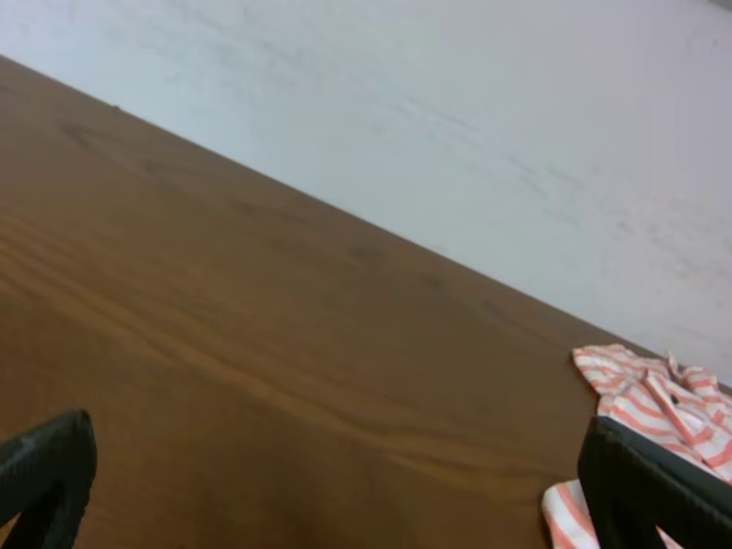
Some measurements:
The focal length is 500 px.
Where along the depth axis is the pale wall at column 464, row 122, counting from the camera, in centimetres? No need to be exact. 56 centimetres
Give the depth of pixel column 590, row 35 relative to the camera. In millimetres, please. 511 millimetres
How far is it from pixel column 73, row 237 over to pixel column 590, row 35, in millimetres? 520 millimetres
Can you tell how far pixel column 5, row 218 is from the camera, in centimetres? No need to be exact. 35 centimetres
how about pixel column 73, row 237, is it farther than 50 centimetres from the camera no
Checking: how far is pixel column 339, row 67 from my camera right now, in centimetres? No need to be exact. 55 centimetres
